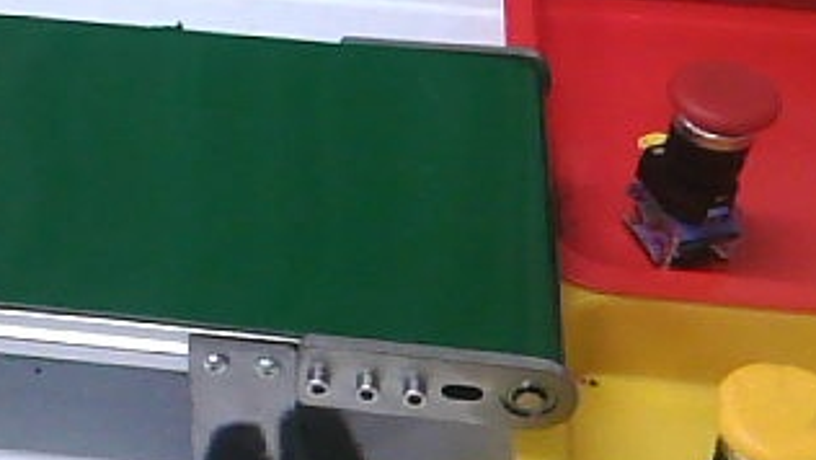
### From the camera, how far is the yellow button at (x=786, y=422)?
Roughly 342 mm.

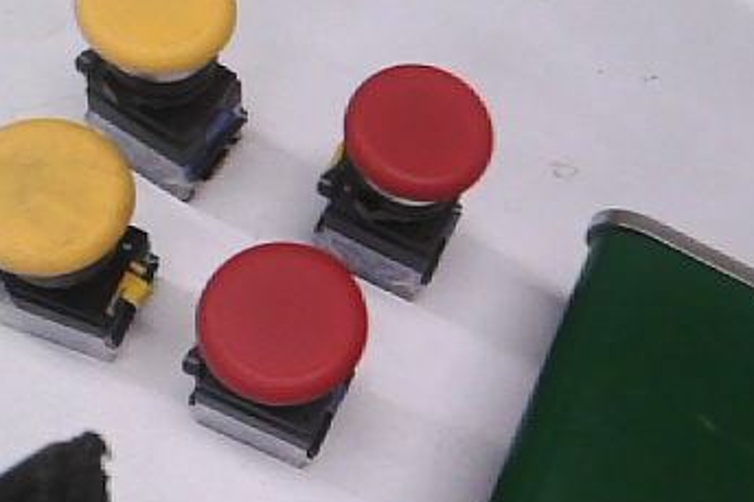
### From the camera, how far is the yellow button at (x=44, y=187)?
Roughly 240 mm.

